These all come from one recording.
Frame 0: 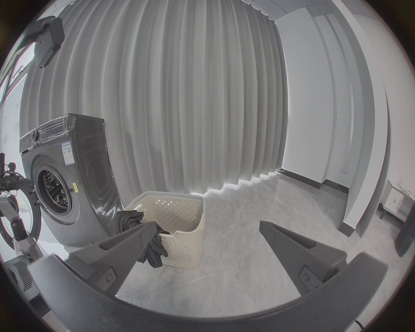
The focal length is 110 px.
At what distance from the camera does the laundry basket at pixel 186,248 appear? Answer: Roughly 392 millimeters from the viewpoint.
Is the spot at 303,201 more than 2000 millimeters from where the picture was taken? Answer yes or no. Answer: No.
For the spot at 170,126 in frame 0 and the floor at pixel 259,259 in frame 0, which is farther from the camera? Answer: The more distant is the spot at 170,126 in frame 0.
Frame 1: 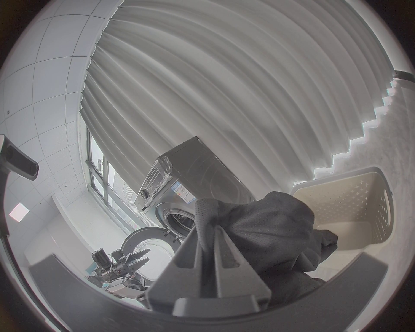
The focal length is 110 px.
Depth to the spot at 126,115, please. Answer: The depth is 918 millimeters.
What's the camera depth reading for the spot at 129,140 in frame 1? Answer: It's about 1025 millimeters away.
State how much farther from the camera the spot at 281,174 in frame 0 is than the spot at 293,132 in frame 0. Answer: It's 263 millimeters farther away.
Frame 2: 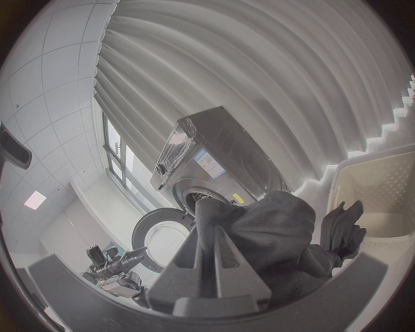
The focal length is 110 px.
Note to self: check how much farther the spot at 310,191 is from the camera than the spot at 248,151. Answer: It's 82 millimeters farther away.
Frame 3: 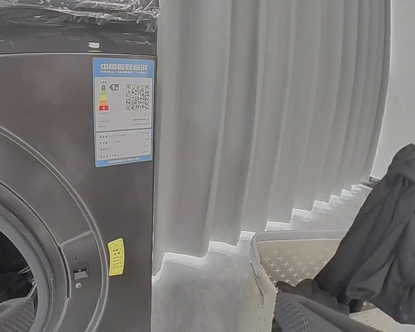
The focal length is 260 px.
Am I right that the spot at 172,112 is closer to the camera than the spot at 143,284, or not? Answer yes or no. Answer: No.
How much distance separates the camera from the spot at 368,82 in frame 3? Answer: 1664 millimeters from the camera.
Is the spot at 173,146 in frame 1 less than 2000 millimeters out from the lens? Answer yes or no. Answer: Yes.
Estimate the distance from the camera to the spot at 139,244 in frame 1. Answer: It's about 572 millimeters away.
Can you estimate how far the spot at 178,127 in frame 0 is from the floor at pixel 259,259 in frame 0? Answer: 1095 millimeters or so.
